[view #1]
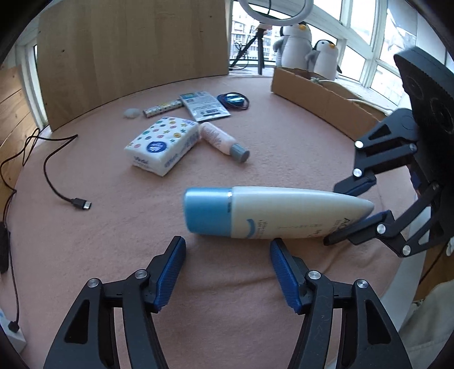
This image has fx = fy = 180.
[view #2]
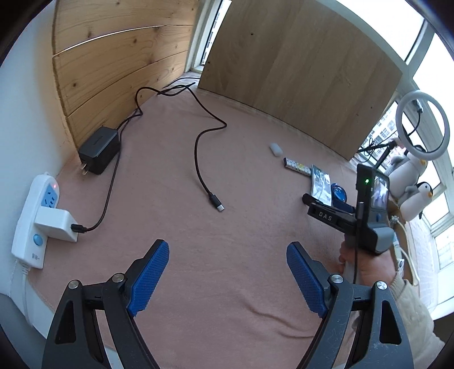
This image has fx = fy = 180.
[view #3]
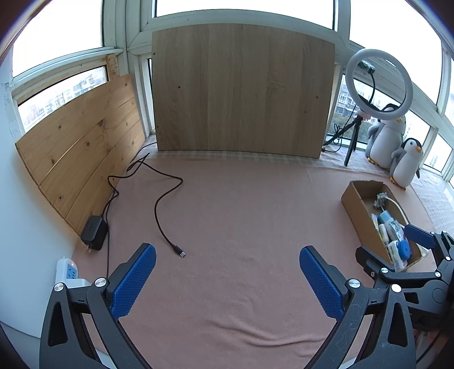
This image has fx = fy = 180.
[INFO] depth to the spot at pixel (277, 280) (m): 0.274
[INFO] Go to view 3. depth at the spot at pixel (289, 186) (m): 0.442
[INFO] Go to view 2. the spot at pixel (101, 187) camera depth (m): 0.205
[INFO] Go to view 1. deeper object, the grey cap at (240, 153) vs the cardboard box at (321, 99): cardboard box
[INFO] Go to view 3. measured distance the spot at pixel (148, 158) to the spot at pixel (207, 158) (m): 0.200
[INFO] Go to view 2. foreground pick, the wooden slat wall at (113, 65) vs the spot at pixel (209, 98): wooden slat wall at (113, 65)
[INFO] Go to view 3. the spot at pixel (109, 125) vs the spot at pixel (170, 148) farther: spot at pixel (170, 148)
